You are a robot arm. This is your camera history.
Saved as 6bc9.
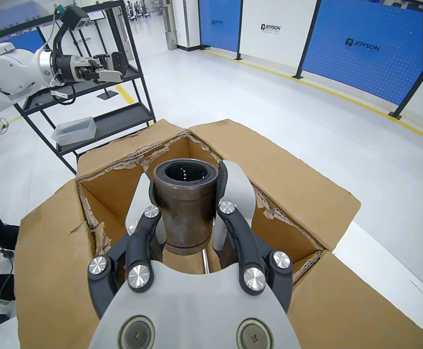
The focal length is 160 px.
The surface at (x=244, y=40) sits 292 cm from the camera.
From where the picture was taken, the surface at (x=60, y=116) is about 204 cm away.
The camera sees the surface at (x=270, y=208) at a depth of 23 cm.
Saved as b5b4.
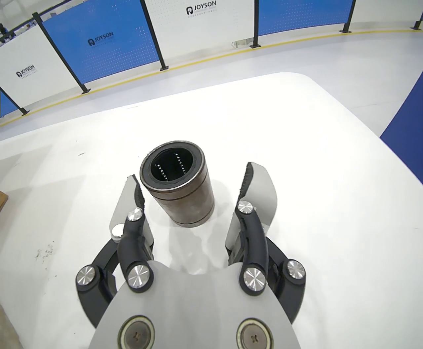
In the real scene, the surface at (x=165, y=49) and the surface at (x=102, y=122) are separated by 258 cm, point to point.
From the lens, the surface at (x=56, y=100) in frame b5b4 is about 261 cm away.
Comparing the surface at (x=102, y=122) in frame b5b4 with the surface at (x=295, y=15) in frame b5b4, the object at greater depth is the surface at (x=295, y=15) in frame b5b4.
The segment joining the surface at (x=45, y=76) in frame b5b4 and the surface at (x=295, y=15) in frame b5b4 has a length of 385 cm.
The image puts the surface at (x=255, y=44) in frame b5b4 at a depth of 221 cm.
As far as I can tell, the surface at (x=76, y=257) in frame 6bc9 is 19 cm from the camera.
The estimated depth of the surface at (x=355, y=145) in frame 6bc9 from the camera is 141 cm.
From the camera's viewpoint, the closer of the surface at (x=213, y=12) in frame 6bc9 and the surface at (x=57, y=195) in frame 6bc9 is the surface at (x=57, y=195) in frame 6bc9.
